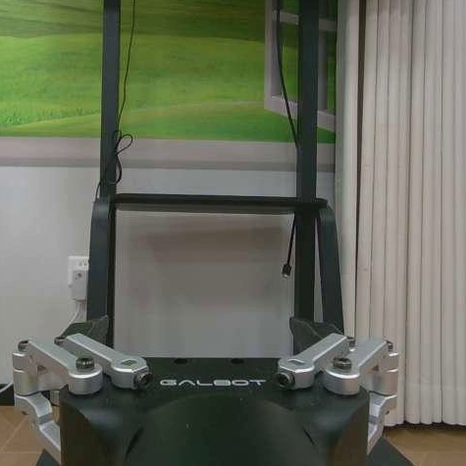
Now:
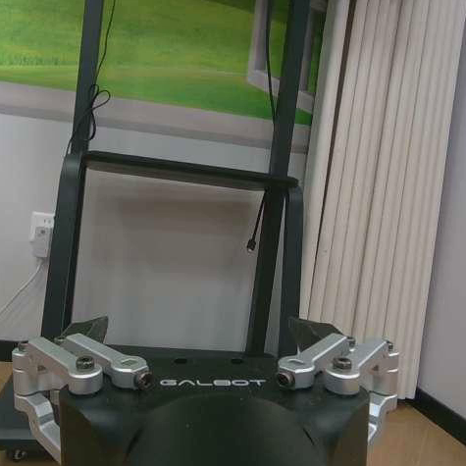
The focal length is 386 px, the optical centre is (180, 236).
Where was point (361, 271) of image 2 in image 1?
[407, 286]
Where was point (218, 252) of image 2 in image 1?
[253, 280]
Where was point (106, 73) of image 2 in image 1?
[127, 117]
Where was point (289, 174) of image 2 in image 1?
[318, 195]
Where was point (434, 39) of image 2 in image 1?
[453, 43]
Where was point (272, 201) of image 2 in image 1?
[303, 224]
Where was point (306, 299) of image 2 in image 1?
[351, 318]
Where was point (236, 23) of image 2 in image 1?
[248, 54]
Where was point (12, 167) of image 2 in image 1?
[46, 215]
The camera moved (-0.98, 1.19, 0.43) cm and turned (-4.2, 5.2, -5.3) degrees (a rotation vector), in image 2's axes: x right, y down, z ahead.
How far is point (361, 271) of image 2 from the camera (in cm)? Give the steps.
In image 1: (407, 286)
Lens distortion: small
Without the rotation = (407, 286) rotated by (4.2, -5.2, 5.3) degrees = (357, 274)
Disparity in x = 357 − 361 = -4 px, too small to triangulate
Depth by eye ≈ 105.5 cm
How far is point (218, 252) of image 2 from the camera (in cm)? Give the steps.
In image 1: (253, 280)
Lens distortion: small
Without the rotation = (253, 280) rotated by (4.2, -5.2, 5.3) degrees = (214, 256)
Disparity in x = 214 − 218 = -4 px, too small to triangulate
Depth by eye ≈ 114.4 cm
